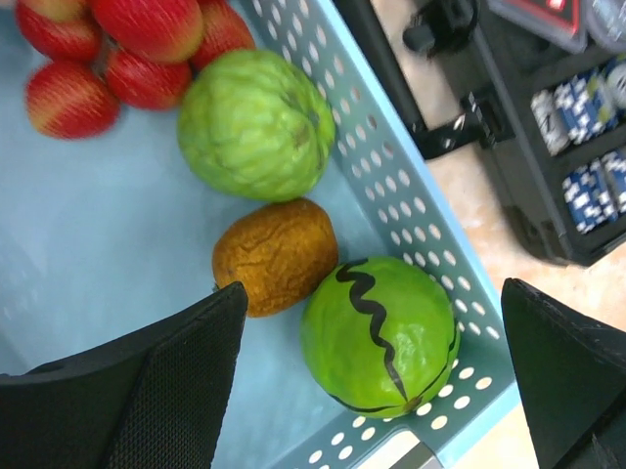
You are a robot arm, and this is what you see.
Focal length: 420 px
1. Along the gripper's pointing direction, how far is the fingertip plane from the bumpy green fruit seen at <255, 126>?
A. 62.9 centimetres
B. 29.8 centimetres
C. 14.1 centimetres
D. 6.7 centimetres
D.
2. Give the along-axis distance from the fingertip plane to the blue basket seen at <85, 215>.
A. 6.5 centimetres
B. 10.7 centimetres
A.
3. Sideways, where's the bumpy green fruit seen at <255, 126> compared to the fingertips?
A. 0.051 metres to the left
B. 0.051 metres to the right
A.
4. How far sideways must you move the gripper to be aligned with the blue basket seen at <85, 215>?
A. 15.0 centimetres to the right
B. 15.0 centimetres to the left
B.
